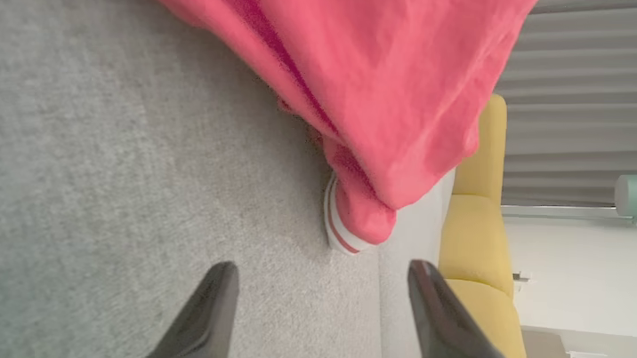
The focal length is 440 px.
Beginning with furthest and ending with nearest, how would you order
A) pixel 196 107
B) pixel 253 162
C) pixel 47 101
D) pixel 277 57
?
pixel 253 162 → pixel 196 107 → pixel 277 57 → pixel 47 101

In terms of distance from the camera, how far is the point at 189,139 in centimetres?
14.6

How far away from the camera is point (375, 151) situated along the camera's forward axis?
15.6 cm

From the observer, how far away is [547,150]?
345.5 centimetres

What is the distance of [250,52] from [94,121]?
44 mm

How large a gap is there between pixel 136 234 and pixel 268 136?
8.3cm

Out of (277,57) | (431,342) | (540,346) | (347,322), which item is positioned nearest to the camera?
(431,342)

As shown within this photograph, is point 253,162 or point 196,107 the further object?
point 253,162

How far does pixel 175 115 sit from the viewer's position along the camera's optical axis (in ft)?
0.460

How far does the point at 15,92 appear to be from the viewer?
0.317 feet

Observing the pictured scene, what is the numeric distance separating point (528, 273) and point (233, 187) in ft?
8.492

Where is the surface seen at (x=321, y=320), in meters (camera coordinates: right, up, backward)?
(0.002, -0.082, -0.244)

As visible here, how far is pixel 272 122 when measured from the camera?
0.197 metres

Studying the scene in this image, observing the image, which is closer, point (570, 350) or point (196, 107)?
point (196, 107)

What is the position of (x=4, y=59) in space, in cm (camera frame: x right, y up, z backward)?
(-6.7, 2.5, -9.5)

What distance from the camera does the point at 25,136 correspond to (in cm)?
9.8

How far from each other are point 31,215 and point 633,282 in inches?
109.46

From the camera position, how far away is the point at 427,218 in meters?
1.100

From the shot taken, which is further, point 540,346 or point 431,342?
point 540,346

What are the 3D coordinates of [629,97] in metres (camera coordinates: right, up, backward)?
(2.260, 0.595, -3.209)

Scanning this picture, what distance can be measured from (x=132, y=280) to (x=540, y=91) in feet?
12.277

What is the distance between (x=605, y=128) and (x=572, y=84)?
417 mm

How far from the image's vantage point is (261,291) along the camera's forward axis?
0.598 feet
